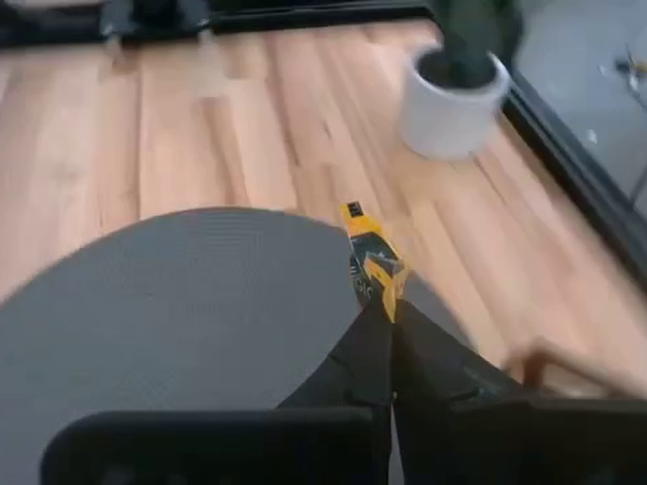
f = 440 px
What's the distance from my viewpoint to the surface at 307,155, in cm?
About 43.1 centimetres from the camera.
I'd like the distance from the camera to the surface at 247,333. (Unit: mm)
Its depth is about 316 millimetres.
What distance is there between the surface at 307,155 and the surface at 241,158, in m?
Somewhere around 0.064 metres.
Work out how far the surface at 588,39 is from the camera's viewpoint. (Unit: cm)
About 213.7 centimetres.
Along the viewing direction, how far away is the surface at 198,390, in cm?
Looks like 29.1 centimetres.
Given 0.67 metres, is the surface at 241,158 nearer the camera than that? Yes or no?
yes
